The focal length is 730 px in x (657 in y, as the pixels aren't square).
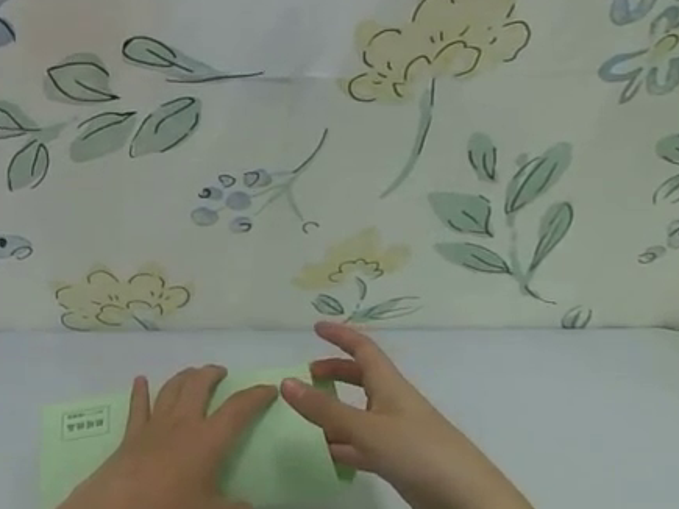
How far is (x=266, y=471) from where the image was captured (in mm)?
530

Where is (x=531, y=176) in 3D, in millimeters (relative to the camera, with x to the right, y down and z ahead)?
(157, -76, 674)

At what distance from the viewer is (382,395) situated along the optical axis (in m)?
0.493

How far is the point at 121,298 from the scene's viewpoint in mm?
703

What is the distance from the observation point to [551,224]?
72.3cm

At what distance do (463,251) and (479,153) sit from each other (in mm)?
121

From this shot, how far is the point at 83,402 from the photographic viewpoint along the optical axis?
58.1 cm

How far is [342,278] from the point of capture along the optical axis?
728 mm

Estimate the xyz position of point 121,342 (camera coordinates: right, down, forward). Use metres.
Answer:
(-0.217, 0.101, 0.726)

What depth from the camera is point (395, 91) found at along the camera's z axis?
1.911ft

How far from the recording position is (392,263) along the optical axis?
72.7cm

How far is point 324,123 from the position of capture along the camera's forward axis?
59.2 centimetres

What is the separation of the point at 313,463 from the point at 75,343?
309mm

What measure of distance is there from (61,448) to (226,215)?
0.250 metres

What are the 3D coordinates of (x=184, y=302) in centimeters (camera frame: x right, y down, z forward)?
(-15.1, 5.4, 71.8)
